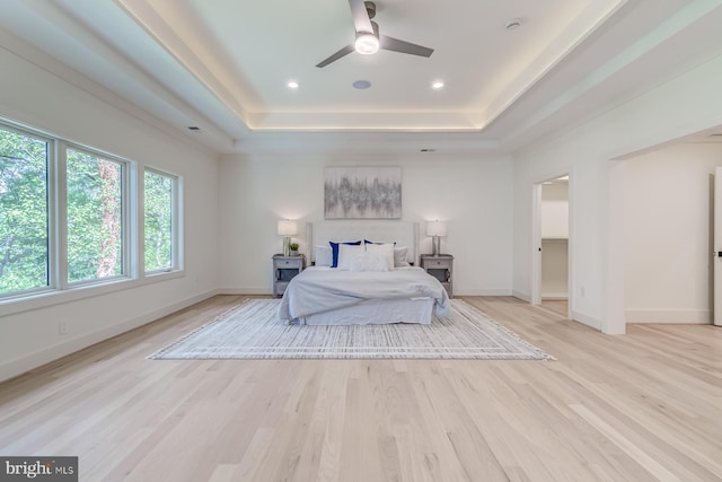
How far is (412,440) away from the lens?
68.5 inches

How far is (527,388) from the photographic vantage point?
7.63 feet

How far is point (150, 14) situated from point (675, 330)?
6.03m

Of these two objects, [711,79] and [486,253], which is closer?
[711,79]

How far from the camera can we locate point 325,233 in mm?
6000

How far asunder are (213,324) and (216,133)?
274 cm

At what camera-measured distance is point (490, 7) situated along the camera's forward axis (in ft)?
8.62

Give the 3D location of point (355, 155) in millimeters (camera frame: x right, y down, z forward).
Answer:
(-93, -1565, 5965)

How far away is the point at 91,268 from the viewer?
341 cm

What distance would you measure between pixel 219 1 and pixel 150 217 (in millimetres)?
2929

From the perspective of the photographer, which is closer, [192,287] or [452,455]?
[452,455]

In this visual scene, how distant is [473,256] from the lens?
6.02m

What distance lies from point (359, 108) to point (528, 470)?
4.52m

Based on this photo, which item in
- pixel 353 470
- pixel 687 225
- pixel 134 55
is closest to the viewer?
pixel 353 470

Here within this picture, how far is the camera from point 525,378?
2.49 meters

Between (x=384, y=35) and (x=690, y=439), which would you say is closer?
(x=690, y=439)

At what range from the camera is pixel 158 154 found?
4.32m

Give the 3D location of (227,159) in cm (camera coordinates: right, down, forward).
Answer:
(-247, -150, 604)

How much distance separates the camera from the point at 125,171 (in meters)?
3.88

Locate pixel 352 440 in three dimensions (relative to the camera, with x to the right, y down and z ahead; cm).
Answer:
(-5, 106, 174)

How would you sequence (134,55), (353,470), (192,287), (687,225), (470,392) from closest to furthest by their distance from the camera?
(353,470) < (470,392) < (134,55) < (687,225) < (192,287)

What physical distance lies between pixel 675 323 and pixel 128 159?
269 inches

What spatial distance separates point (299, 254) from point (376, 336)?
278 centimetres
